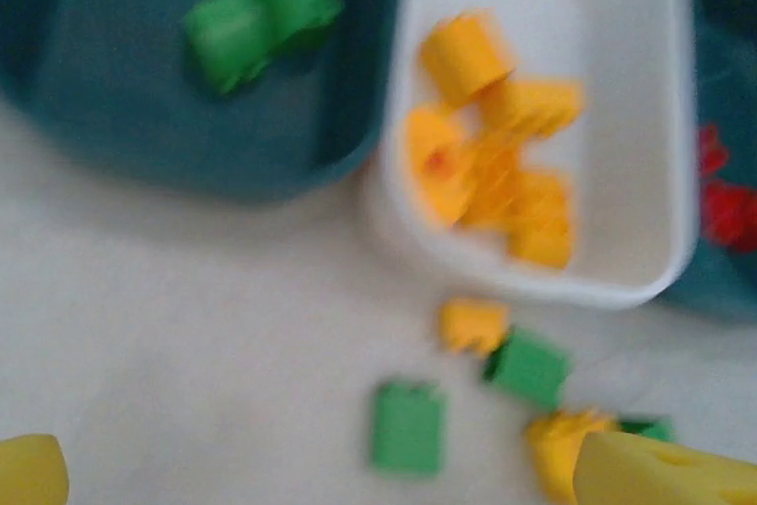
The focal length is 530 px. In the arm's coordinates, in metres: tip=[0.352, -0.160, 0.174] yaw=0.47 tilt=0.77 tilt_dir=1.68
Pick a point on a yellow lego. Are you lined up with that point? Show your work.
Yellow lego: at (466, 56)
Where the gripper would land if lowered straight down: (203, 425)
Offset right in the picture ≈ 0.123 m
Offset up in the picture ≈ 0.185 m
Picture right, in the arm's axes = (cos(yaw), sin(yaw)) = (cos(0.47), sin(0.47)) = (0.892, 0.453)
Picture up, in the arm's axes = (-sin(yaw), cos(yaw)) = (-0.453, 0.892)
Move = offset right × picture right + offset up × picture up = 0.123 × (0.892, 0.453) + 0.185 × (-0.453, 0.892) = (0.026, 0.221) m
Target = tip + move = (0.352, -0.160) + (0.026, 0.221) = (0.378, 0.061) m
Length of the move = √(0.026² + 0.221²) = 0.223 m
Lined up (within 0.02 m)? 0.223 ≥ 0.02, so no
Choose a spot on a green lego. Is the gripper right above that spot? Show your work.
Green lego: at (409, 407)
Where the gripper would land if lowered straight down: (203, 425)
Offset right in the picture ≈ 0.093 m
Offset up in the picture ≈ 0.007 m
Picture right, in the arm's axes = (cos(yaw), sin(yaw)) = (cos(0.47), sin(0.47)) = (0.892, 0.453)
Picture up, in the arm's axes = (-sin(yaw), cos(yaw)) = (-0.453, 0.892)
Move = offset right × picture right + offset up × picture up = 0.093 × (0.892, 0.453) + 0.007 × (-0.453, 0.892) = (0.080, 0.048) m
Target = tip + move = (0.352, -0.160) + (0.080, 0.048) = (0.432, -0.112) m
Length of the move = √(0.080² + 0.048²) = 0.093 m
Lined up (within 0.02 m)? 0.093 ≥ 0.02, so no
